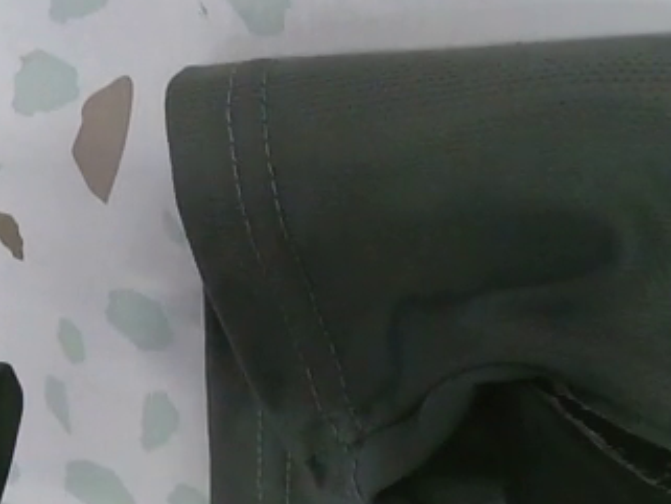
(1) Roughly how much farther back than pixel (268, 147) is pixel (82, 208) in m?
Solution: Roughly 0.038 meters farther from the camera.
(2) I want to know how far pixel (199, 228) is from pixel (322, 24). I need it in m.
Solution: Close to 0.044 meters.
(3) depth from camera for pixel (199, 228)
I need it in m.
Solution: The depth is 0.146 meters.
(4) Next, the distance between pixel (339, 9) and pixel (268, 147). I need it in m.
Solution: Somewhere around 0.030 meters.
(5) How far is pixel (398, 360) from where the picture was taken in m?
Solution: Around 0.149 meters.
